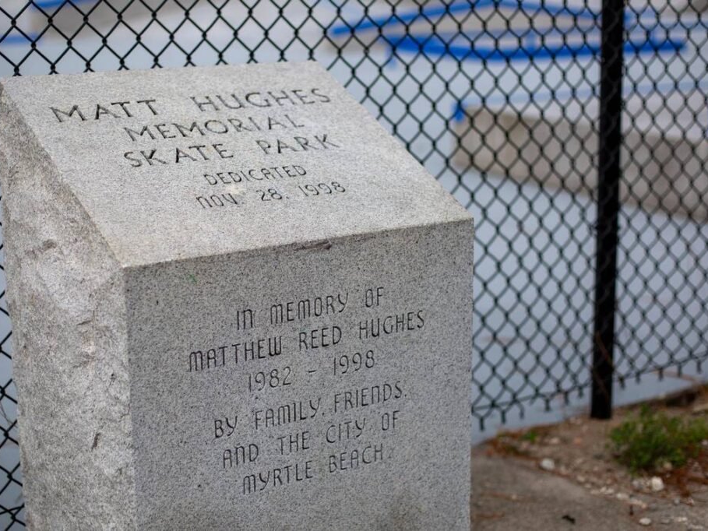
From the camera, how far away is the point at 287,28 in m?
16.8

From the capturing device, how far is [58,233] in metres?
2.46

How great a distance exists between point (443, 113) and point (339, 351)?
7.92 metres

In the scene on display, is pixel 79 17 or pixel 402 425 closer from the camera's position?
pixel 402 425

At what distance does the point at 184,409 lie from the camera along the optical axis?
2.38 m

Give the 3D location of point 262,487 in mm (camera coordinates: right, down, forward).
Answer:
(-227, 551, 2547)

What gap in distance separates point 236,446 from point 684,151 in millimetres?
5175

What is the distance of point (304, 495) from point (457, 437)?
474mm

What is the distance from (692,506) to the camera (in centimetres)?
351

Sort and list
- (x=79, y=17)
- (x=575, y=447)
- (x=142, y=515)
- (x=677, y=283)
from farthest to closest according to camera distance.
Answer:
1. (x=79, y=17)
2. (x=677, y=283)
3. (x=575, y=447)
4. (x=142, y=515)

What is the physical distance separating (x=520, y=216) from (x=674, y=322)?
2.67 meters

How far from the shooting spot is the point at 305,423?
258 centimetres

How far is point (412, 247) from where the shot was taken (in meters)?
2.62

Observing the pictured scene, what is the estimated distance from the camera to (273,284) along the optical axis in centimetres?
243

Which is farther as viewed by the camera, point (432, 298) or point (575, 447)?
point (575, 447)

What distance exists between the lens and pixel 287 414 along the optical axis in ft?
8.36

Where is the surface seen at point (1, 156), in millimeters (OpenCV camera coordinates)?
(-931, -289, 2696)

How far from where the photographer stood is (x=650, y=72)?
1255cm

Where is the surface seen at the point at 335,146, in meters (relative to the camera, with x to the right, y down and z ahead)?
(-0.05, -0.33, 2.82)

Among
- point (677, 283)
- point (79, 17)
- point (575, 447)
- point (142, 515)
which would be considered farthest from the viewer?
point (79, 17)

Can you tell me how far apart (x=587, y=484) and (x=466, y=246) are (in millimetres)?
1454

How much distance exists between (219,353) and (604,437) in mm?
2180

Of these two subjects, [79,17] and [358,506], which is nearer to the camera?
[358,506]
